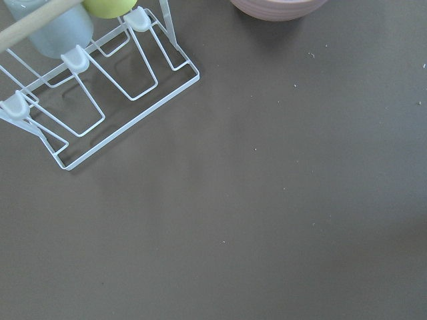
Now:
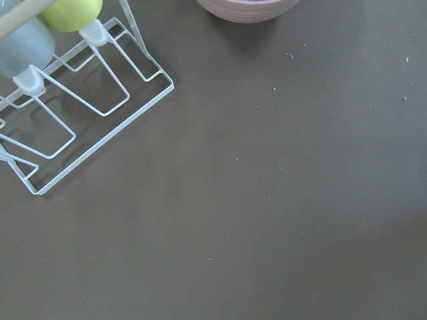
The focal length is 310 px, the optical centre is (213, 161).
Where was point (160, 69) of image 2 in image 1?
[187, 59]
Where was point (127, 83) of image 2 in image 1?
[155, 70]
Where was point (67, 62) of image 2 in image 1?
[101, 47]
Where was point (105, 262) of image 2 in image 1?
[125, 237]
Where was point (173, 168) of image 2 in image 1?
[193, 154]
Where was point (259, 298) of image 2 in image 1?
[268, 281]
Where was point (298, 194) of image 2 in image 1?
[311, 186]
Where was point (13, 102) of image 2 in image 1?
[48, 81]
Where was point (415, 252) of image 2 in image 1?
[419, 249]
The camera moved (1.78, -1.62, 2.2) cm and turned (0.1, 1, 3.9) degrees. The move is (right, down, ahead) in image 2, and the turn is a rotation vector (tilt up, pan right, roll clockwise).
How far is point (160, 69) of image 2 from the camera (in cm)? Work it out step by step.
In image 1: (187, 59)
Lens distortion: small
Corrected for the turn = (187, 59) rotated by (-0.1, -1, -3.9) degrees = (175, 62)
Disparity in x = 175 − 160 = 15 px
Pixels from centre = 175 − 213 = -38 px
Depth = (focal length × move right − pixels from centre × move ahead) ÷ disparity = (310 × 1.78 − (-38) × 2.2) ÷ 15 = (551.8 − (-83.6)) ÷ 15 = 635.4 ÷ 15 = 42.4 cm
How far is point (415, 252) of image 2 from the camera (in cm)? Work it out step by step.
In image 1: (419, 249)
Lens distortion: small
Corrected for the turn = (419, 249) rotated by (-0.1, -1, -3.9) degrees = (417, 235)
Disparity in y = 235 − 252 = -17 px
Pixels from centre = 235 − 161 = 74 px
Depth = (focal length × move down − pixels from centre × move ahead) ÷ disparity = (310 × (-1.62) − 74 × 2.2) ÷ (-17) = (-502.2 − 162.8) ÷ (-17) = -665 ÷ (-17) = 39.1 cm
